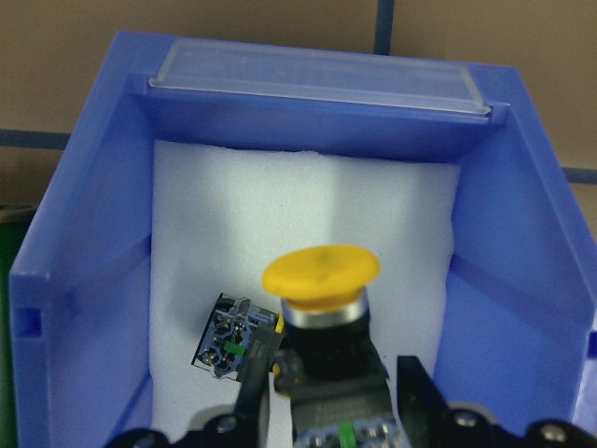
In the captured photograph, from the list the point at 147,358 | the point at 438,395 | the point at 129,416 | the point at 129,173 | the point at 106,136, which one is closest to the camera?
the point at 438,395

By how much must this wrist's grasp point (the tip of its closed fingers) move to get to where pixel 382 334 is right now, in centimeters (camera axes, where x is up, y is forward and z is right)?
(-0.8, 9.8, 3.7)

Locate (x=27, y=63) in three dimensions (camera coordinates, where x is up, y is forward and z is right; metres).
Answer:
(0.093, 0.251, -0.159)

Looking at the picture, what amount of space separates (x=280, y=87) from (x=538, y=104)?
0.18 metres

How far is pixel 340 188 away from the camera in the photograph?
0.793 ft

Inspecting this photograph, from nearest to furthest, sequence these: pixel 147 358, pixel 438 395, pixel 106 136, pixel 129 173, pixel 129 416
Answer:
pixel 438 395 → pixel 106 136 → pixel 129 173 → pixel 129 416 → pixel 147 358

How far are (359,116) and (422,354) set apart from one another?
14.9 centimetres

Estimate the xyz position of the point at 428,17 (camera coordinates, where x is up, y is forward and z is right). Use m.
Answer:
(0.124, 0.260, 0.077)

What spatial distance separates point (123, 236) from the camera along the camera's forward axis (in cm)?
19.7

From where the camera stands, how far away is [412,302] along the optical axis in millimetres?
256

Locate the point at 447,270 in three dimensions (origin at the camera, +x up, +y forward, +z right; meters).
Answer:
(-0.027, 0.254, 0.086)

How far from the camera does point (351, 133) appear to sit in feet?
0.72

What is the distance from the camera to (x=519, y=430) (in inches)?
7.24

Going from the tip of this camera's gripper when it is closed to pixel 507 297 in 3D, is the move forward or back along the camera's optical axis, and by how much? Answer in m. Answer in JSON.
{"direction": "forward", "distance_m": 0.038}

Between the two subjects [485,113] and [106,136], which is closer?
[106,136]

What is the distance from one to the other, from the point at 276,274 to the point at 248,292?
0.10m

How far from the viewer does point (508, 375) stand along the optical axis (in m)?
0.19

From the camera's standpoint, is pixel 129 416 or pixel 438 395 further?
pixel 129 416

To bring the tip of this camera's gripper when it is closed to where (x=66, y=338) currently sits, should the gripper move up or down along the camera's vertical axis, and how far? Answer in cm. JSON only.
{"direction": "up", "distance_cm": 1.8}

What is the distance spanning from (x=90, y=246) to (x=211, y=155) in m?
0.09

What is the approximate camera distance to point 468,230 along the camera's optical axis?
0.23m

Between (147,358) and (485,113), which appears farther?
(147,358)

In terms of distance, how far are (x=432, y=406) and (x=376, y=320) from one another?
0.14 m

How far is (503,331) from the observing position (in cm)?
20.0

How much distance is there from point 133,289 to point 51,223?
0.267ft

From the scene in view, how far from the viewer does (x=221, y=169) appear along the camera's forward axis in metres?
0.23

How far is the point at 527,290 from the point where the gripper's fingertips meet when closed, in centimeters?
9.3
